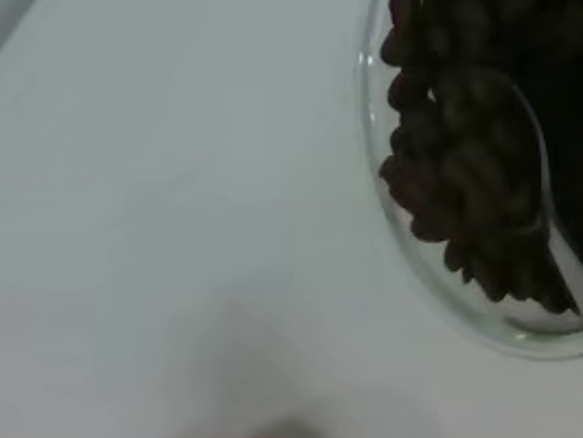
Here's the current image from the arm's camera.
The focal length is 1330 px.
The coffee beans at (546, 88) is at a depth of 22.3 centimeters.
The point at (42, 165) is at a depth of 57.9 centimeters.
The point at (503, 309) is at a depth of 23.0 centimeters.
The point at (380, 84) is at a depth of 24.8 centimeters.
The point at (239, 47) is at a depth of 43.4 centimeters.
